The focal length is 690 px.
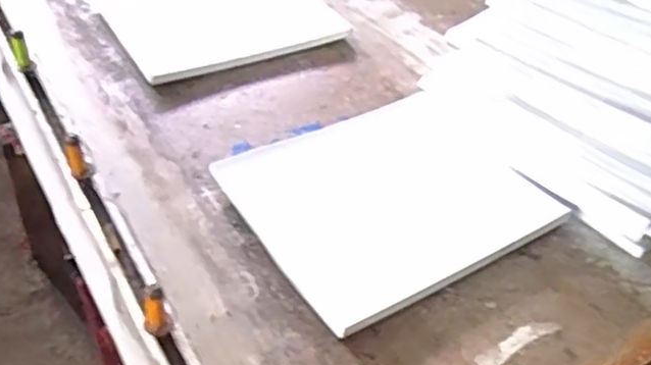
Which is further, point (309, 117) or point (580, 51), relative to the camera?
point (309, 117)

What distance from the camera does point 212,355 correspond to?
0.54 meters

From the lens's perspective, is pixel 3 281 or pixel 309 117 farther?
pixel 3 281

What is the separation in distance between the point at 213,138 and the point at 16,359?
99.7 cm

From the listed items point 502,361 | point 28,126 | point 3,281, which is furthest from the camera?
point 3,281

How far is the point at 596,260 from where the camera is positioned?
2.111 ft

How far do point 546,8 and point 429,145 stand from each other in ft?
0.62

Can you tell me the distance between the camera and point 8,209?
1768mm

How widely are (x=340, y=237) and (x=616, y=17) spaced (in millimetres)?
306

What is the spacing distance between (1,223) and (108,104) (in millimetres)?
1157

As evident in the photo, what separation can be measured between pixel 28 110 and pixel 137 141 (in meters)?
0.11

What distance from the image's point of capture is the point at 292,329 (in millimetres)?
558

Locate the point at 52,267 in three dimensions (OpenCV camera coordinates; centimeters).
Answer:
(-63.9, 20.0, 161.1)

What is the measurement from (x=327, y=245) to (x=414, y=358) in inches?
5.35

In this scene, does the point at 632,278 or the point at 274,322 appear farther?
the point at 632,278

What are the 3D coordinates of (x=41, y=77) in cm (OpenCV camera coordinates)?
(-30.6, -11.3, 74.0)

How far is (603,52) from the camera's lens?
23.64 inches

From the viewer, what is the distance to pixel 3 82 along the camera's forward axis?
2.535 feet

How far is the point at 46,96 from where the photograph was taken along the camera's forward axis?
707mm

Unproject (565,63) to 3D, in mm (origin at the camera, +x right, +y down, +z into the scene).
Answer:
(220, -109, 628)

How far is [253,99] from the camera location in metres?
0.78

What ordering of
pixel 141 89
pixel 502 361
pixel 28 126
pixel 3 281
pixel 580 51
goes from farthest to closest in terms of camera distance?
pixel 3 281, pixel 141 89, pixel 28 126, pixel 580 51, pixel 502 361

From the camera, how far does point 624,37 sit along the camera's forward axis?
58.1 cm
